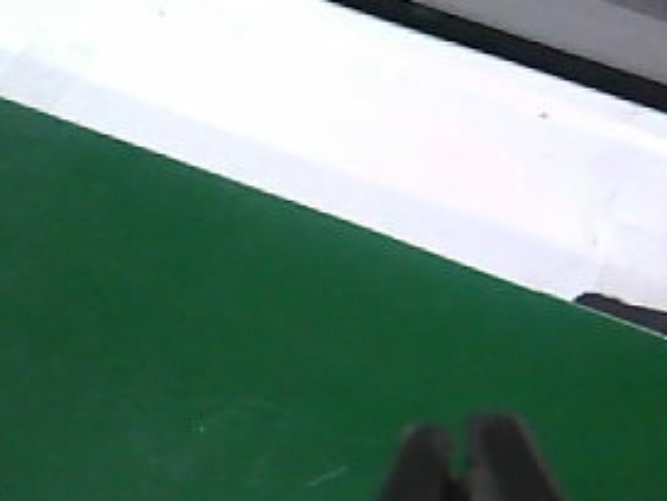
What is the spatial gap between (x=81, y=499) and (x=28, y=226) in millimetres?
101

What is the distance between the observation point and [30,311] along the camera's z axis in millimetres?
390

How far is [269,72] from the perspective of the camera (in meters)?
0.551

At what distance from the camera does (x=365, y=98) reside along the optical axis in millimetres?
540

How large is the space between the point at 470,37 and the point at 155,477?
0.288m

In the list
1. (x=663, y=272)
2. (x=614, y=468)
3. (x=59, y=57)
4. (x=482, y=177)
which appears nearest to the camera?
(x=614, y=468)

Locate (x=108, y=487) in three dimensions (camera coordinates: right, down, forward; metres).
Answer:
(-0.063, 0.067, 0.354)

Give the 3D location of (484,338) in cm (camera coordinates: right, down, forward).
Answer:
(4.8, 2.8, 38.0)

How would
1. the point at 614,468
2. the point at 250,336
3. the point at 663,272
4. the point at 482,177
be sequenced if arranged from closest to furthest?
the point at 614,468, the point at 250,336, the point at 663,272, the point at 482,177

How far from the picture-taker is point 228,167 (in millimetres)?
516

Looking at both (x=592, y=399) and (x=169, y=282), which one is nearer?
(x=592, y=399)

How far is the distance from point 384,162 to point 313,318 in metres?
0.146

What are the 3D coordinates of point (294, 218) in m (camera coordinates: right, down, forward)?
(-0.013, -0.011, 0.408)

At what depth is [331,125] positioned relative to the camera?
0.530m

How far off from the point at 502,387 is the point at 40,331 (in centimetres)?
14.4

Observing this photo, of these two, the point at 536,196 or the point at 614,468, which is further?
the point at 536,196

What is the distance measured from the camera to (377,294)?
391 mm

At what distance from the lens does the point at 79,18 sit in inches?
22.51

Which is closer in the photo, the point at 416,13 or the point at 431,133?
the point at 431,133

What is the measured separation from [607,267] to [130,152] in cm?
19.4

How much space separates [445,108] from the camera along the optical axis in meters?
0.535

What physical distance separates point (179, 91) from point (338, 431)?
229 millimetres

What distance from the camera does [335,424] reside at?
0.364 metres
